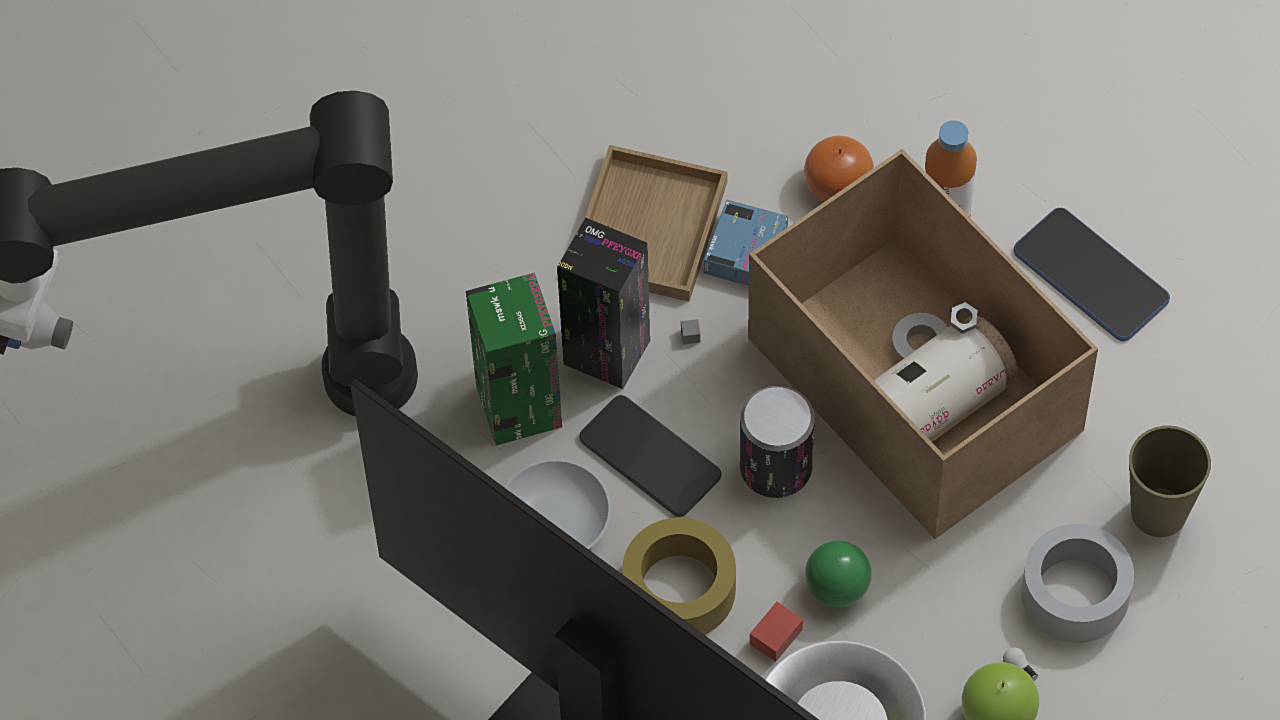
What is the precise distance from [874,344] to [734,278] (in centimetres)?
16.4

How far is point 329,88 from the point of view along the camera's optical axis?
166.37 inches

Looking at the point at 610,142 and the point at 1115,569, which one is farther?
the point at 610,142

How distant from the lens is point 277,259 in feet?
13.521

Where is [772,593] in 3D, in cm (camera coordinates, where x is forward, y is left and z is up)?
(392.0, -13.3, -23.4)

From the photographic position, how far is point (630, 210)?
4140mm

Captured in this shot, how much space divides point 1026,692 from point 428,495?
24.60 inches

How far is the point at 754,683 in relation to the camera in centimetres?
340.6

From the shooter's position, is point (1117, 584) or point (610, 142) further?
point (610, 142)

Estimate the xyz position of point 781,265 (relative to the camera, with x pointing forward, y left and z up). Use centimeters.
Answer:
(397.7, -14.4, 9.6)

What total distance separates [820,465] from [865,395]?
143mm

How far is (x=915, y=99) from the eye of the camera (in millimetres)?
4206

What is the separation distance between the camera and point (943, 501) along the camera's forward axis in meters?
3.882

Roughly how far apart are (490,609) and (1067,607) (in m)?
0.574

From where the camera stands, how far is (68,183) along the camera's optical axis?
367.6cm

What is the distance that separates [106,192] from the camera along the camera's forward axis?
3658mm
